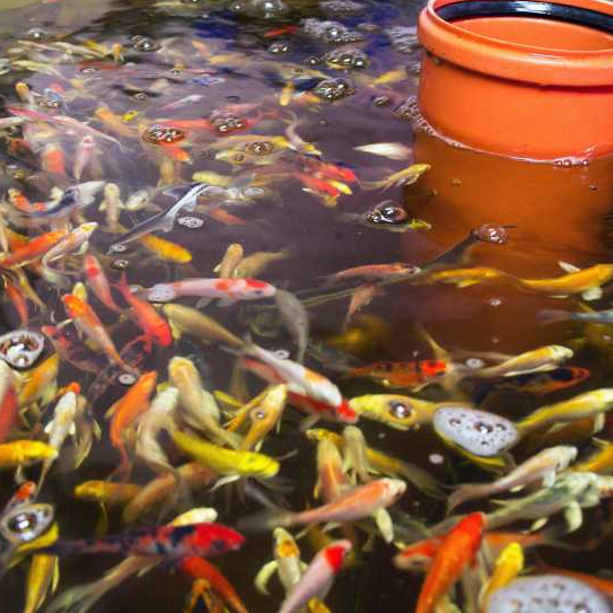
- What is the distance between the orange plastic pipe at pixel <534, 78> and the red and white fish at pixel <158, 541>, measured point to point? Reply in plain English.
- About 46 centimetres, straight-line.
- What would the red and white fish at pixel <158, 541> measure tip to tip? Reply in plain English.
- I make the red and white fish at pixel <158, 541> about 10 centimetres.
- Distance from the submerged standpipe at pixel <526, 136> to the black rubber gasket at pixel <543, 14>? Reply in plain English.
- Straight line: 14 centimetres.
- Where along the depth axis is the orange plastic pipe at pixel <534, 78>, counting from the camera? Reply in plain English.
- About 93 centimetres from the camera.
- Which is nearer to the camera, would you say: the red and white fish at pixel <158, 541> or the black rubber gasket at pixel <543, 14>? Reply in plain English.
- Going with the red and white fish.
